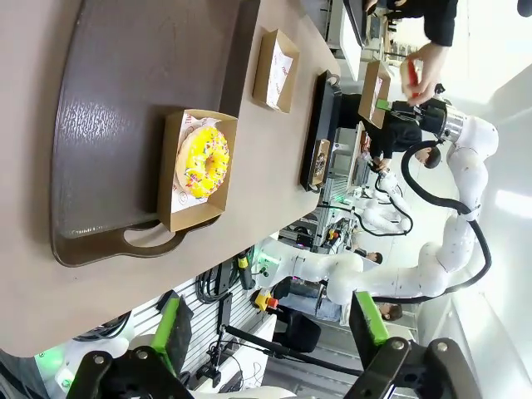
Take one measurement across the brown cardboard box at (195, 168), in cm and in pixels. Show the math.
True span ≈ 14.8 cm
Opposite edges: (189, 226), (203, 110)
Span in the image = sqrt((203 - 189)^2 + (226 - 110)^2) = 117 px
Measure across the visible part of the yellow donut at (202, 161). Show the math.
True span ≈ 9.0 cm
Opposite edges: (191, 193), (215, 128)
Span in the image = sqrt((215 - 191)^2 + (193 - 128)^2) = 69 px
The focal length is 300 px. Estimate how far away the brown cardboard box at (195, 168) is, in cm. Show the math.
Distance from the camera = focal length * true span / span in the image = 300 * 14.8 / 117 = 37.9 cm
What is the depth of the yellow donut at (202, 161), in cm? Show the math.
Distance from the camera = focal length * true span / span in the image = 300 * 9.0 / 69 = 39.1 cm
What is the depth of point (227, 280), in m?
0.924
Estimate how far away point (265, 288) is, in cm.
122.5
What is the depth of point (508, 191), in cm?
277.7
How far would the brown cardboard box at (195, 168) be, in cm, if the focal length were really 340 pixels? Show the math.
Distance from the camera = focal length * true span / span in the image = 340 * 14.8 / 117 = 43.0 cm
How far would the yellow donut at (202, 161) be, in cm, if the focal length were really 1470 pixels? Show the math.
Distance from the camera = focal length * true span / span in the image = 1470 * 9.0 / 69 = 191.7 cm
